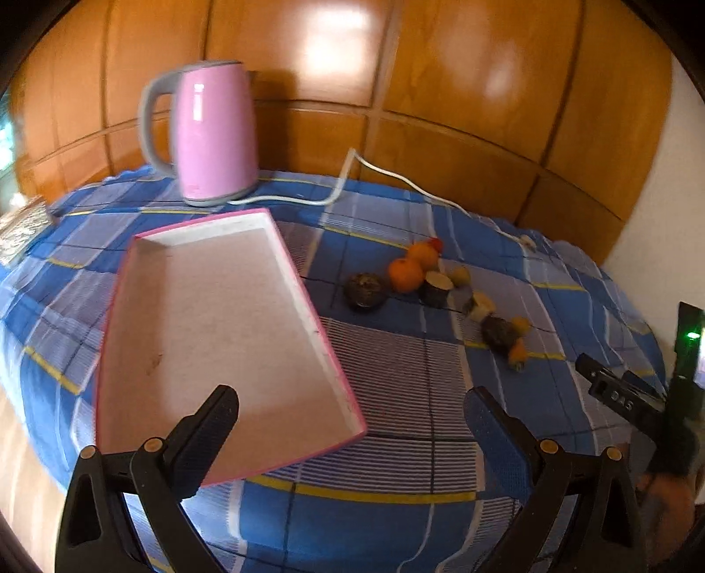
I want to know how far the dark round fruit located at (365, 289) is from the camera. Tell me briefly. Answer: Close to 25.2 cm.
I want to know how far the pink-rimmed shallow tray located at (132, 335) is from the camera. Tell me briefly. Answer: Maybe 18.3 cm.
How far is the point at (151, 285) from where the picture was taken? Tell me briefly. Answer: 22.4 cm.
Length of the straight line joining the dark round fruit located at (365, 289) and the pink-rimmed shallow tray located at (132, 335)? Answer in a sentence. Answer: I'd say 22.2 cm.
Where along the depth axis is the pink electric kettle located at (212, 132), counting from the camera? Tell me briefly. Answer: About 29.1 cm.
Does the point at (418, 214) or the point at (492, 285) sit farther from the camera? Answer in a sentence. Answer: The point at (418, 214) is the farther one.
how far is the pink electric kettle located at (212, 132) from the point at (489, 215) in real life
Tell me briefly. Answer: About 56.9 cm.
Who's closer to the camera, the point at (463, 110) or the point at (299, 332)? Tell me briefly. Answer: The point at (299, 332), it seems.
